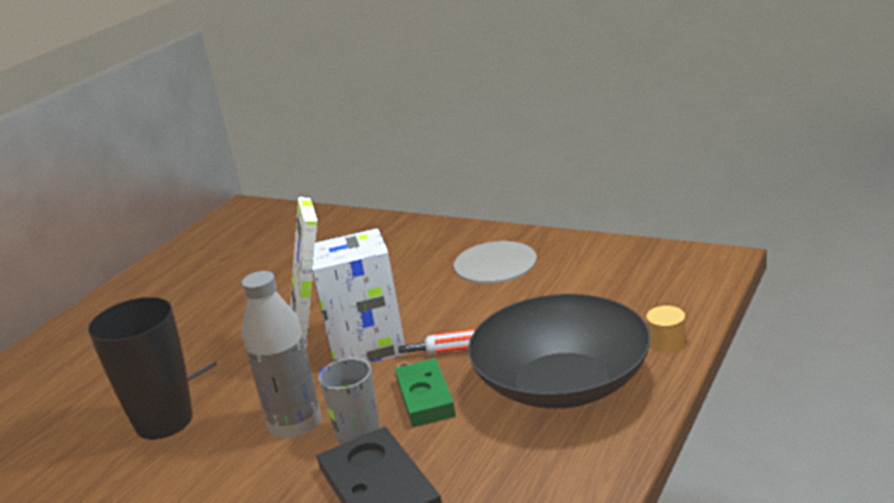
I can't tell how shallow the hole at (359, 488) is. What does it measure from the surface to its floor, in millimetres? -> 7
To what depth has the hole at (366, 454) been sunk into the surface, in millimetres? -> 9
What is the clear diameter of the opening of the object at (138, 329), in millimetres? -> 80
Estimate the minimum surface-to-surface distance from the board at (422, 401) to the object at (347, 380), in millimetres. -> 29
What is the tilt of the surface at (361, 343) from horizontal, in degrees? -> 90
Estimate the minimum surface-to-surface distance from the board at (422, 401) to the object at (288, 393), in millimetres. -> 84
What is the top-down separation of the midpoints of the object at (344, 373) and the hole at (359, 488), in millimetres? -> 106
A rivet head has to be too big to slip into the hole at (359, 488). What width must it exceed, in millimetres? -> 14
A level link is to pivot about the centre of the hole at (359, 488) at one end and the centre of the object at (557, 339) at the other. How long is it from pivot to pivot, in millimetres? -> 243
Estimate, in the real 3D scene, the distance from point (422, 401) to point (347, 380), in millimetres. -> 77
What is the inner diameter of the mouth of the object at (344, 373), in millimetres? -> 48
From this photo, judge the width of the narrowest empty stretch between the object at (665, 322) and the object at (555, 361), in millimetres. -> 22
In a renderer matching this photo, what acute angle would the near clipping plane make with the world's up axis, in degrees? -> 27
